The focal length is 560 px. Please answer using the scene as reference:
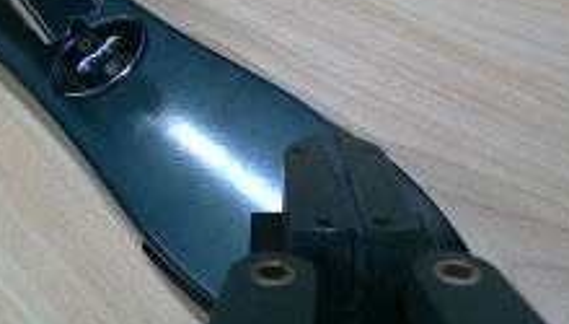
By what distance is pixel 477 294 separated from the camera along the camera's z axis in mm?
69

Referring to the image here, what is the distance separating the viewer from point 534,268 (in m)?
0.117

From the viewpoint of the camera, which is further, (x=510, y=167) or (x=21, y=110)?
(x=21, y=110)

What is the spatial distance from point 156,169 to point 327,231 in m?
0.064

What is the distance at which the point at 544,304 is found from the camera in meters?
0.113

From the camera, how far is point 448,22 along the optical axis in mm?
153

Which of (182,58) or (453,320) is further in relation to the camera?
(182,58)

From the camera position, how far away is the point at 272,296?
6.8cm

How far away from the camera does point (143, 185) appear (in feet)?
0.426

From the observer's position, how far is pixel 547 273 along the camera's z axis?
0.116 meters

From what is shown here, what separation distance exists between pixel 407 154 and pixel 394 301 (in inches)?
2.42

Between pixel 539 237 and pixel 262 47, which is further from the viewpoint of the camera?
pixel 262 47

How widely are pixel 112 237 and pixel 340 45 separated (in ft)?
0.260

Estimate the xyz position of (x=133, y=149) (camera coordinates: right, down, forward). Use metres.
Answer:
(-0.036, -0.003, 0.135)

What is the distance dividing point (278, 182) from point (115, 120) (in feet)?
0.189

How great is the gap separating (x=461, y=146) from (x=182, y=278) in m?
0.071

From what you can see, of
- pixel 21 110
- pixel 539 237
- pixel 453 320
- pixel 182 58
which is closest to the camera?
pixel 453 320

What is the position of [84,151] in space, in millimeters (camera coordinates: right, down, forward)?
(-50, -3, 140)

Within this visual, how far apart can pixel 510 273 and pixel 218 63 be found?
0.084m

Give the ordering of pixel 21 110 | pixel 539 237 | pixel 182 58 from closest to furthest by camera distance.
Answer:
1. pixel 539 237
2. pixel 182 58
3. pixel 21 110

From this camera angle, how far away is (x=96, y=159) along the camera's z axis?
137mm

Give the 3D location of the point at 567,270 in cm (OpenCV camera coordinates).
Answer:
(5.8, 2.2, 11.5)

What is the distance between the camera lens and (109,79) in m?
0.147
